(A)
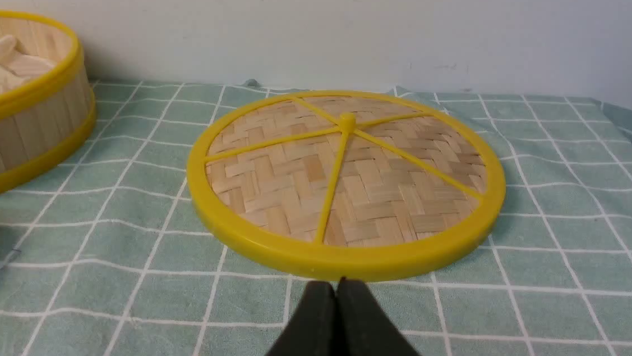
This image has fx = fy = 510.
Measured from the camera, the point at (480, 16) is 20.6 inches away.
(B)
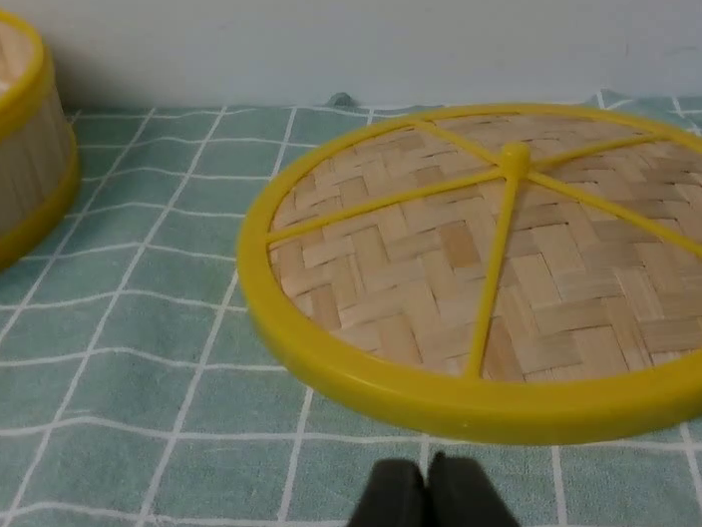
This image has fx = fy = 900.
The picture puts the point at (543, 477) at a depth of 12.1 inches.
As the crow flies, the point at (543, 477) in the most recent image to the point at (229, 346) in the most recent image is 5.7 inches.
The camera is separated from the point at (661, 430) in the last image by 12.6 inches.
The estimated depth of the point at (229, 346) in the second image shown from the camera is 15.0 inches.
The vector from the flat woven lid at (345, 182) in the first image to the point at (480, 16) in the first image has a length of 10.7 inches.
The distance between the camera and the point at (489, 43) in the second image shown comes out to 21.5 inches.
